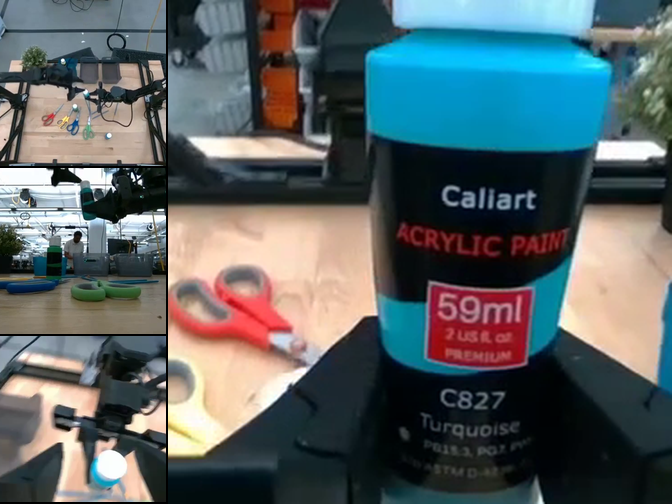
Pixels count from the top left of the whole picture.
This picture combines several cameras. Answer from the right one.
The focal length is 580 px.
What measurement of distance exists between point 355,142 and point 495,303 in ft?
1.551

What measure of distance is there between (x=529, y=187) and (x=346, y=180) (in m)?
0.489

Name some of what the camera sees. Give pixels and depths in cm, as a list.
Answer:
- turquoise paint bottle (486, 255): 7.4 cm

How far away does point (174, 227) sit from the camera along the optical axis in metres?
0.499

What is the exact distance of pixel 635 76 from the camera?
47.0cm

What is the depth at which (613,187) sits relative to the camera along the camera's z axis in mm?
579

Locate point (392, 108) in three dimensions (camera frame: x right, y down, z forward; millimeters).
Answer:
(-3, -18, 72)

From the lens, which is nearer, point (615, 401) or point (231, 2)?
point (615, 401)

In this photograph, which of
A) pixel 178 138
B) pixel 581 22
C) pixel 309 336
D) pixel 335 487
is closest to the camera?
pixel 335 487

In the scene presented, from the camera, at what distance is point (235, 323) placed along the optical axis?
14.75 inches

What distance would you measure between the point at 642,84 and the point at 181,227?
0.401 meters

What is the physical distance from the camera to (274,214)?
0.530 meters

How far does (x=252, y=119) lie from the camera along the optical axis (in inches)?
101.46

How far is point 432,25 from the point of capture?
0.234ft

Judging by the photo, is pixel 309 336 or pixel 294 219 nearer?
pixel 309 336

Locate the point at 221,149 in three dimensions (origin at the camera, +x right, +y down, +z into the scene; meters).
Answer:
(-0.219, -0.112, 0.625)

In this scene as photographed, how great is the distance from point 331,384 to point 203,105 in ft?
10.092

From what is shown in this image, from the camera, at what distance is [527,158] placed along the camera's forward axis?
0.070m
